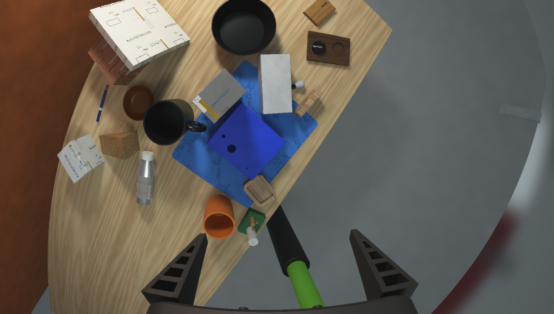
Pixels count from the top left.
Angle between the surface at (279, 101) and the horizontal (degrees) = 0
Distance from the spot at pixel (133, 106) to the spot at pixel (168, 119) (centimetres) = 9
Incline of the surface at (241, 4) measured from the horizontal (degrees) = 73
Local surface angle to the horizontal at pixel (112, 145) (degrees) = 38
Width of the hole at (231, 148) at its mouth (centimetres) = 2
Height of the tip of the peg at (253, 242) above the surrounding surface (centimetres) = 5
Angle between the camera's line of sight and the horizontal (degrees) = 70
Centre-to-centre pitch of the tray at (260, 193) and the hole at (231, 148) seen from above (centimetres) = 13
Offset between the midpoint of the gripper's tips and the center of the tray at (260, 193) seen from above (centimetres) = 14
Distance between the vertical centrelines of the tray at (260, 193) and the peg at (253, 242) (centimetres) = 11
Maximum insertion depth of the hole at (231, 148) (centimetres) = 3
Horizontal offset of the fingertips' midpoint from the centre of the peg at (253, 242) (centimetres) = 24
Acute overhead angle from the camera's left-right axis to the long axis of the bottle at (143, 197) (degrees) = 75
